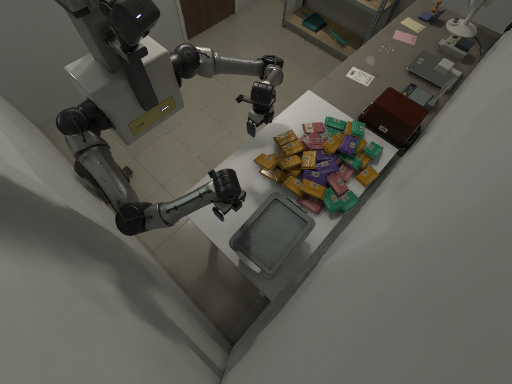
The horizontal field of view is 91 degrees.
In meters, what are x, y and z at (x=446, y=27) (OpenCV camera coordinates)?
(1.357, -1.172, 1.796)

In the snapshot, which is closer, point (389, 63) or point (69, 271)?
point (69, 271)

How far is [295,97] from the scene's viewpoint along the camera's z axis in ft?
8.736

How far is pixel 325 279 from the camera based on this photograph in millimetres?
618

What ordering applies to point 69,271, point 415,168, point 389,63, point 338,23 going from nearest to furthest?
1. point 69,271
2. point 415,168
3. point 389,63
4. point 338,23

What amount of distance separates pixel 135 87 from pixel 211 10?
277.1cm

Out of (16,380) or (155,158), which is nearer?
(16,380)

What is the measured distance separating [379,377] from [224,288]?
1791 millimetres

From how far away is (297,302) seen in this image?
2.386ft

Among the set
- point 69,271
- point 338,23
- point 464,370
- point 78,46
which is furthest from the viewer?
point 338,23

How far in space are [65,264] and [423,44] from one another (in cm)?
226.9

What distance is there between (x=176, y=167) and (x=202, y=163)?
231mm

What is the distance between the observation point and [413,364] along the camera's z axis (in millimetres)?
154

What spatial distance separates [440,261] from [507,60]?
86.9 centimetres

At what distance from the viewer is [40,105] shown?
7.410ft

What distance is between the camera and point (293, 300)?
0.832m

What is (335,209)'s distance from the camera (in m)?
1.129

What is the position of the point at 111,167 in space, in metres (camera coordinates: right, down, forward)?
(-0.469, -0.080, 0.819)

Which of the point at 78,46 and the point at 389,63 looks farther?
the point at 78,46

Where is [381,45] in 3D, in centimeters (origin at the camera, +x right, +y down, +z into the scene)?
(84.2, -98.3, 169.2)

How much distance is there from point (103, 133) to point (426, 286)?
2.753 metres

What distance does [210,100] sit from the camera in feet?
8.528

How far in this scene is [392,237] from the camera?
0.394m
